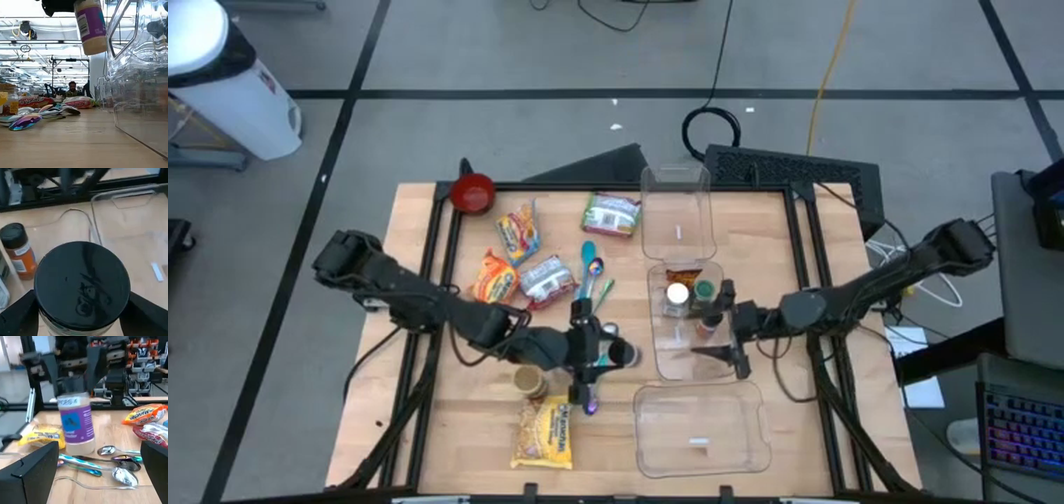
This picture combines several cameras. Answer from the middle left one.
How far should the jaws open to grab the jar at <81, 290>? Roughly is fine.
40 mm, roughly.

Quick one: depth of the jar at <81, 290>? Roughly is fine.
Estimated at 80 mm.

